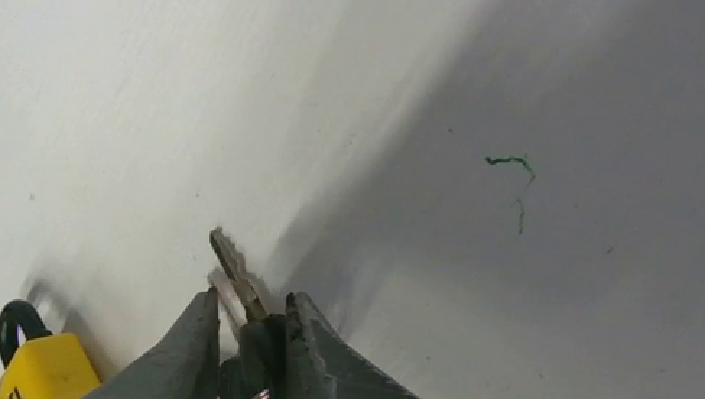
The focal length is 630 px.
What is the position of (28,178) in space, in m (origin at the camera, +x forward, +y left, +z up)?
(0.230, 0.127, 0.009)

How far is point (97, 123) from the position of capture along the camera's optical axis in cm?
20.7

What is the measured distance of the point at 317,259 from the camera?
16.7 centimetres

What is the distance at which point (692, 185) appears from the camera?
127 mm

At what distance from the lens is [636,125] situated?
0.131 m

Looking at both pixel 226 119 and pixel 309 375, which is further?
pixel 226 119

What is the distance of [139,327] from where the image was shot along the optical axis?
202mm

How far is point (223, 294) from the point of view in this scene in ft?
0.599

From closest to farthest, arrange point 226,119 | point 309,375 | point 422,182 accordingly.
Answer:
point 309,375 < point 422,182 < point 226,119

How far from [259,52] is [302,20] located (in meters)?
0.016

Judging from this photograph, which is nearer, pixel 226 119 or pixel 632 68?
pixel 632 68

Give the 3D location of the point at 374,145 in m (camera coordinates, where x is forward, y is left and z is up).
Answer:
(0.158, -0.005, 0.013)

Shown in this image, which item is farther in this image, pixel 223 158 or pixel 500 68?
pixel 223 158

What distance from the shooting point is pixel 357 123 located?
160 mm

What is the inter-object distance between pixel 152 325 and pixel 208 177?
5.6 cm

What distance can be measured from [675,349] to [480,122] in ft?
0.195

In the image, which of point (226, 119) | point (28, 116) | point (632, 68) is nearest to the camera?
point (632, 68)

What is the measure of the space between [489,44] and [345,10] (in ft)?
0.124

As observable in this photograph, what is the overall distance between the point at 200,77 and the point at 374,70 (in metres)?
0.058

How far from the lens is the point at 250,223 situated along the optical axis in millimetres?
177

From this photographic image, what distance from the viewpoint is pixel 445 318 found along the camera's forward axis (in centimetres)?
15.0

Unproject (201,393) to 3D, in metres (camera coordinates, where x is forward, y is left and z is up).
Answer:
(0.095, 0.024, -0.031)

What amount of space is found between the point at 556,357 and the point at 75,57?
0.179m
